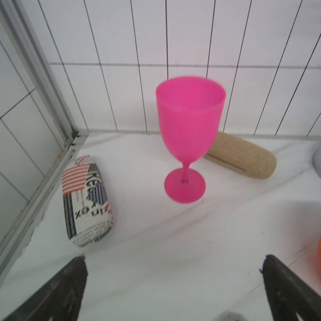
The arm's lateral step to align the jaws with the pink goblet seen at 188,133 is 21 millimetres to the right.
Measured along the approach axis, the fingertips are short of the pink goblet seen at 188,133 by 123 millimetres.
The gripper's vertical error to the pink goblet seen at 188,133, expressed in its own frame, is 25 millimetres up.
